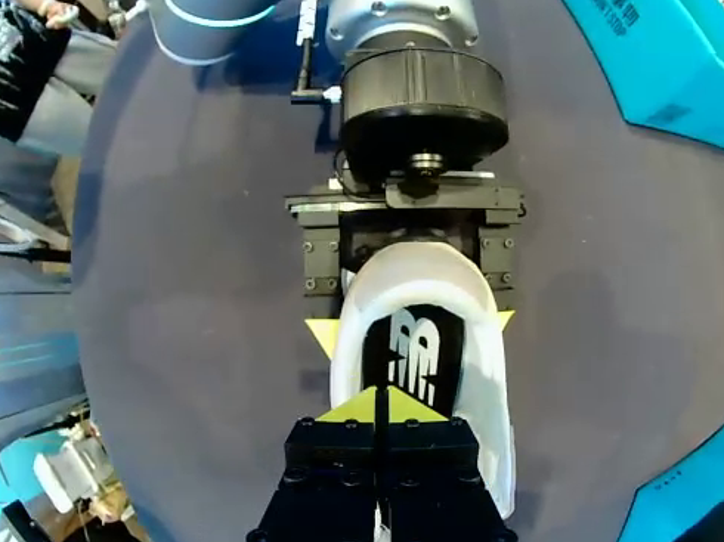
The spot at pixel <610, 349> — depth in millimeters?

196 mm

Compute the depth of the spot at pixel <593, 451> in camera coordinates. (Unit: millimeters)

192 mm

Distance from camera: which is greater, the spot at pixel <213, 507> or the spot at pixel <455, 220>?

the spot at pixel <213, 507>

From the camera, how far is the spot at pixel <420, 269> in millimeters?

100 mm

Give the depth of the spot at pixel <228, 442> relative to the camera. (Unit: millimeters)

228 mm

